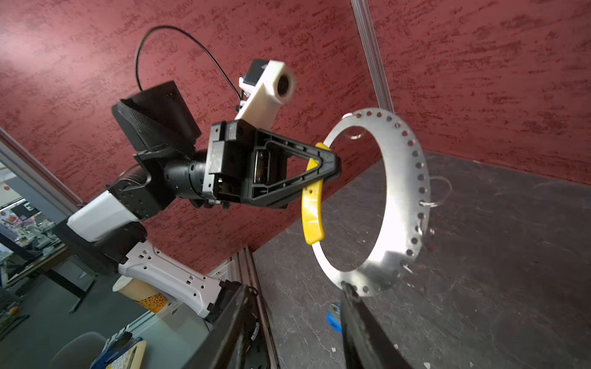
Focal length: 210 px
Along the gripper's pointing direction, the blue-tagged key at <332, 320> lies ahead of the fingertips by 21cm.
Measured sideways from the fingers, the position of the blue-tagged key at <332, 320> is 9cm right.
